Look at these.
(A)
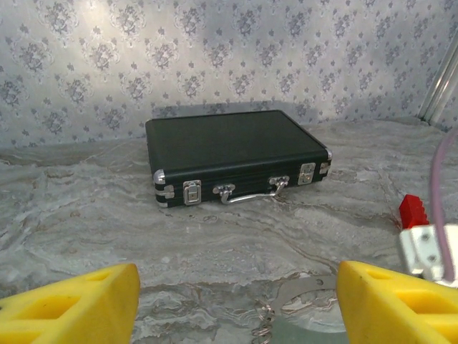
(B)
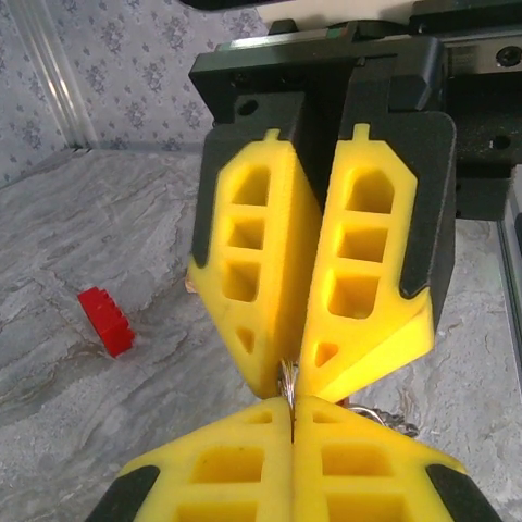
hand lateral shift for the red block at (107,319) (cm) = left by 15.3
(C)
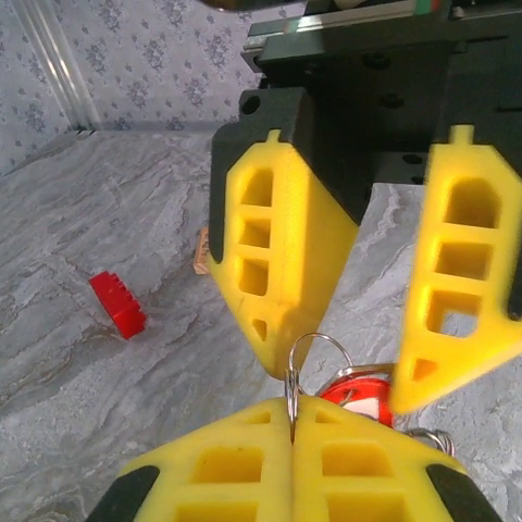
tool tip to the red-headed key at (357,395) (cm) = 1.6
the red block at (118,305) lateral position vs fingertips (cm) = left by 14.7
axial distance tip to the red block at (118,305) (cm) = 24.4
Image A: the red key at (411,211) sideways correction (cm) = right by 26.5
